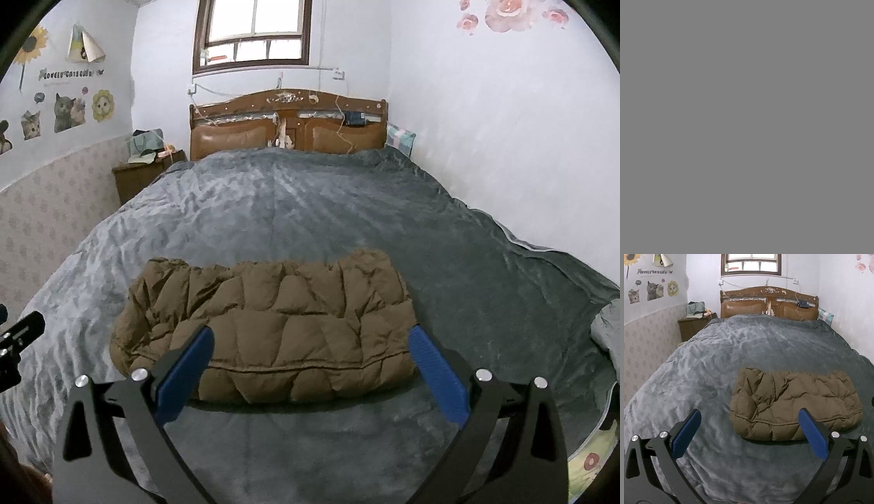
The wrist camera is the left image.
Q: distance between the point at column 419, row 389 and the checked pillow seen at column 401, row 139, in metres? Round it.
~1.71 metres

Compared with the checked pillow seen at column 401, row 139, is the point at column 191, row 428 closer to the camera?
yep

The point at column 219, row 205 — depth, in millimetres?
~959 millimetres

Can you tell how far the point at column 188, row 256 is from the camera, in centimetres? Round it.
~64 centimetres

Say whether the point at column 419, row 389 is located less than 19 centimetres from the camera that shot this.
nope

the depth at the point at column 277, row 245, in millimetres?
~696 millimetres

